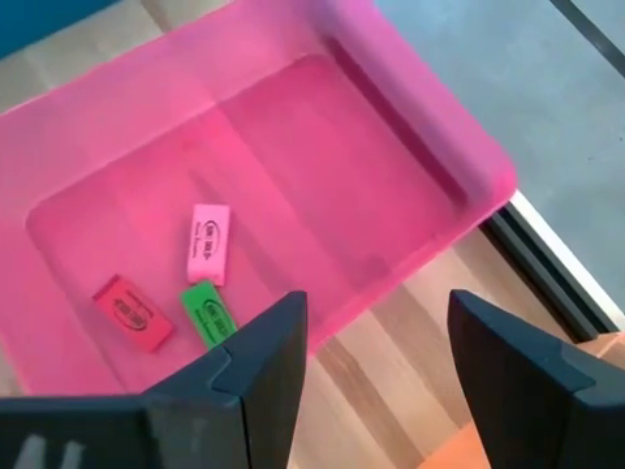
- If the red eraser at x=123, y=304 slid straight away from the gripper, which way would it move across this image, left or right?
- Left.
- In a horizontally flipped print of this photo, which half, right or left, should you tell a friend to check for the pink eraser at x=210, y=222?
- Right.
